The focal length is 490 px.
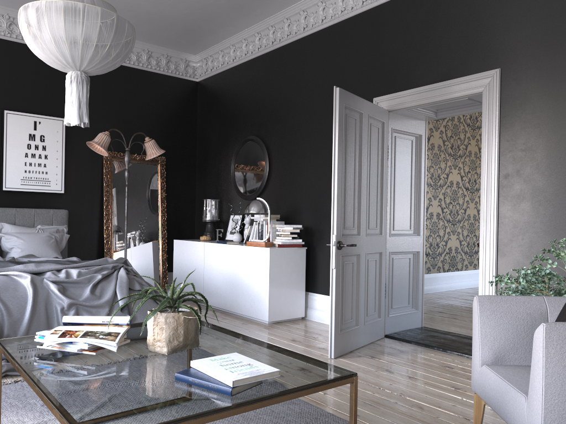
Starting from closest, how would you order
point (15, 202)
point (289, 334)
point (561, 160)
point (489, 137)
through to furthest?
point (561, 160)
point (489, 137)
point (289, 334)
point (15, 202)

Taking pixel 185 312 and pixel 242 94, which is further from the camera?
pixel 242 94

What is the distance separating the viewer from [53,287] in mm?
4303

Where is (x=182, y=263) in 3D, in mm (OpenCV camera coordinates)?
(-1486, 617, 7218)

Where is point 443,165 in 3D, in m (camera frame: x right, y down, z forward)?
(2.87, -1.00, 8.77)

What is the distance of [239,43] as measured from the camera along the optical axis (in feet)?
23.7

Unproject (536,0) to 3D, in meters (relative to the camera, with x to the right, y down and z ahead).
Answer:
(2.05, -1.79, 3.95)

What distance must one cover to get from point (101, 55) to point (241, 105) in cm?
391

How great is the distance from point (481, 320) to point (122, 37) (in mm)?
2973

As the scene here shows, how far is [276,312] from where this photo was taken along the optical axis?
5646 millimetres

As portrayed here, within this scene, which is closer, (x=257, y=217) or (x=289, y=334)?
(x=289, y=334)

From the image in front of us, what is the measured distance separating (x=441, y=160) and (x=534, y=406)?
7183 millimetres

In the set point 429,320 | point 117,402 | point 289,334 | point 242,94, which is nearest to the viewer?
point 117,402

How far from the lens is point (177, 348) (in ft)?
7.42

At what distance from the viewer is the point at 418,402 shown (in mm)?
3265

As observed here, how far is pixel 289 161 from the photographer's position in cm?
635

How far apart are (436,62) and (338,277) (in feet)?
7.44

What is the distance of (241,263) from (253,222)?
0.61m

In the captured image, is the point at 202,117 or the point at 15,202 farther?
the point at 202,117

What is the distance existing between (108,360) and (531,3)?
13.5ft

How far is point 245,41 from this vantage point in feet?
23.2

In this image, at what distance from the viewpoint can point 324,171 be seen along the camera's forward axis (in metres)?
5.85

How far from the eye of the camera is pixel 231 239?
23.6 feet
